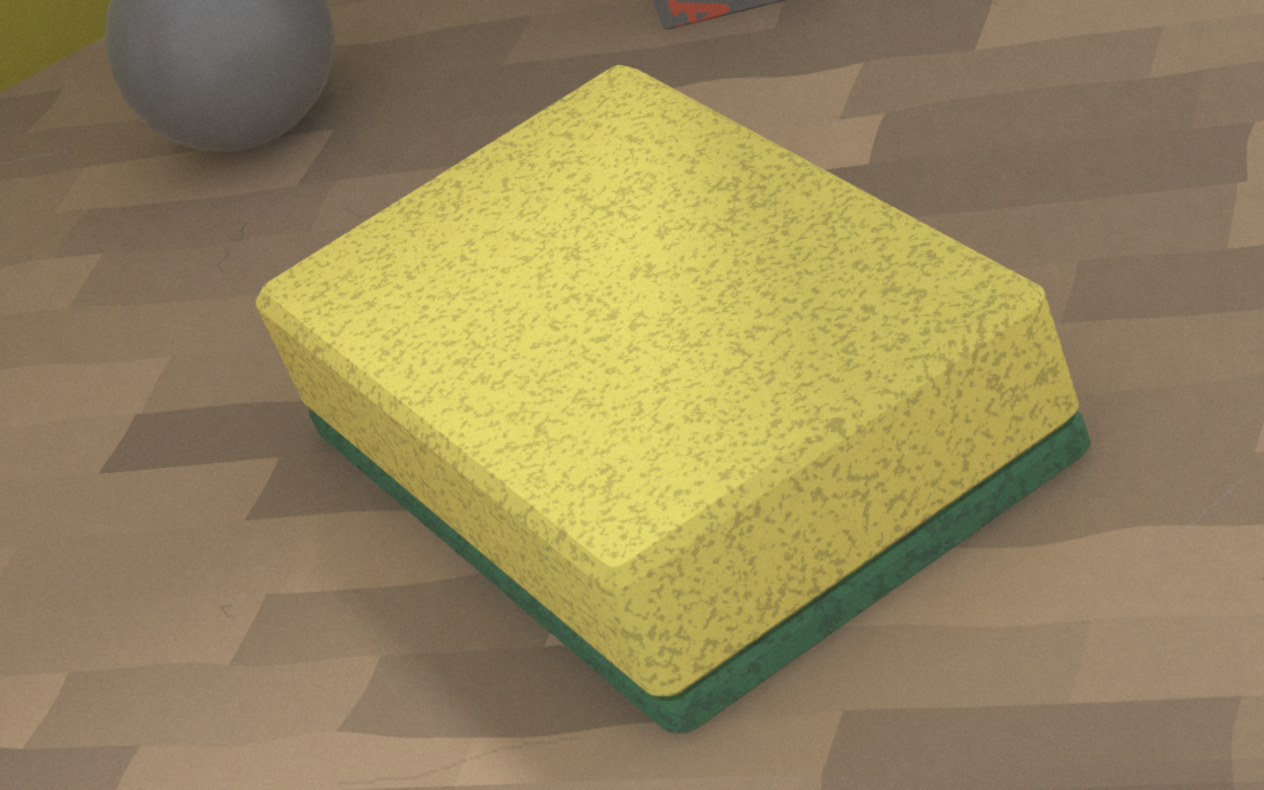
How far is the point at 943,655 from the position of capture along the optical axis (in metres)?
0.412

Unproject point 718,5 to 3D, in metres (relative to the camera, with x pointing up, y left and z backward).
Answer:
(0.072, -0.016, -0.568)

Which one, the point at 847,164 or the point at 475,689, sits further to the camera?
the point at 847,164

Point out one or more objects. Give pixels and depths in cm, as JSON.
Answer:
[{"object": "sponge", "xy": [675, 386], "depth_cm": 42.9}]

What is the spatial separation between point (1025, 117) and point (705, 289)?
0.090 metres

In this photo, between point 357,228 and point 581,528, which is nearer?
point 581,528

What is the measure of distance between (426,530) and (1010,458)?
0.096 meters

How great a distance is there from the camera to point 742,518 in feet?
1.332

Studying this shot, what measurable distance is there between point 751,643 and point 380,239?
10.6 centimetres

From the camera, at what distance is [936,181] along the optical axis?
1.652 feet

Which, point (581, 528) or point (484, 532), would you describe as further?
point (484, 532)

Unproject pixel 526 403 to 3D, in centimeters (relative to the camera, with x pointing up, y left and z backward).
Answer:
(-0.1, 1.5, -43.7)

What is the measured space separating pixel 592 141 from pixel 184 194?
0.123 m

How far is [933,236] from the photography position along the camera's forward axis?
43.7 cm

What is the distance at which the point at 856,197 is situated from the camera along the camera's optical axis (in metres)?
0.452

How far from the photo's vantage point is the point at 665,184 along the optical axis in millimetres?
472

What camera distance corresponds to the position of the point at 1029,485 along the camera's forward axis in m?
0.431

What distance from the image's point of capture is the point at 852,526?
0.416m
